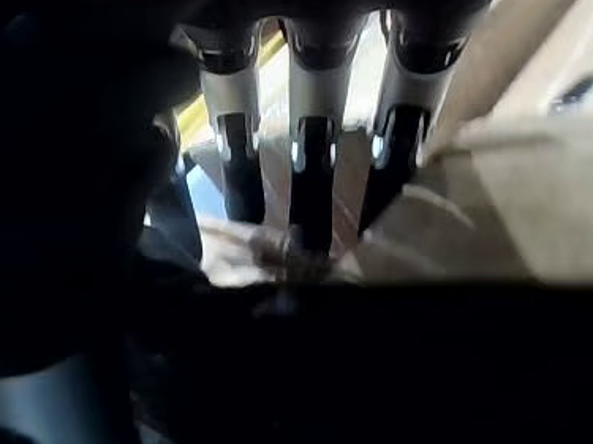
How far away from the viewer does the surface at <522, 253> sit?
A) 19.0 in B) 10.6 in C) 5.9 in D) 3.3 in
D

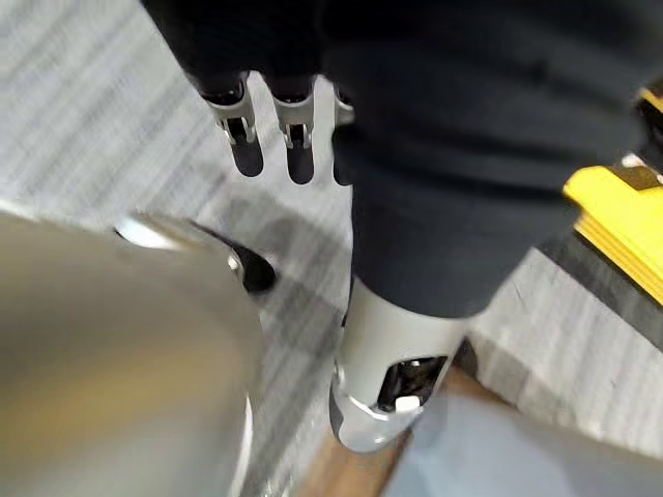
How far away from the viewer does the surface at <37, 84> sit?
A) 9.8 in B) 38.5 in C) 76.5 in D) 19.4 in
D

